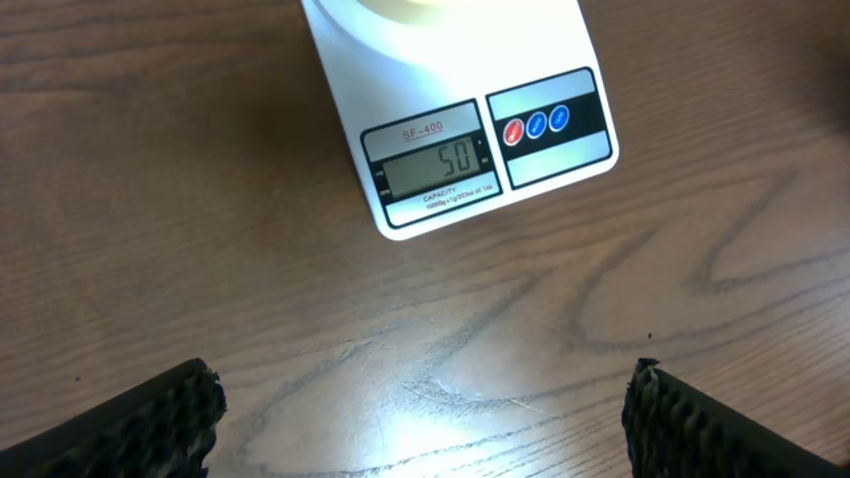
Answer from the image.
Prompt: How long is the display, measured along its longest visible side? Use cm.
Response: I'd say 5 cm.

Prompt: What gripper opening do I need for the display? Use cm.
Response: 2 cm wide.

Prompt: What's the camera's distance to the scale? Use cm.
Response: Its depth is about 24 cm.

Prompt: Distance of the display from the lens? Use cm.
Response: Around 24 cm.

